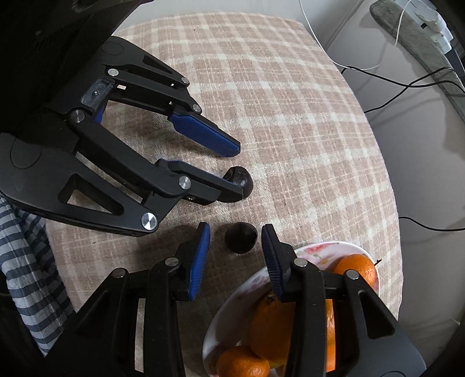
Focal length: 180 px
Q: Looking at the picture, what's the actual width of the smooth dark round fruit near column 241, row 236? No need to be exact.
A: Best guess: 2 cm.
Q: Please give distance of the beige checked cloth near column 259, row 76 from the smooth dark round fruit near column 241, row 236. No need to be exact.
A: Around 17 cm, point to point.
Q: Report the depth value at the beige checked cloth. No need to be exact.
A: I'd estimate 18 cm.
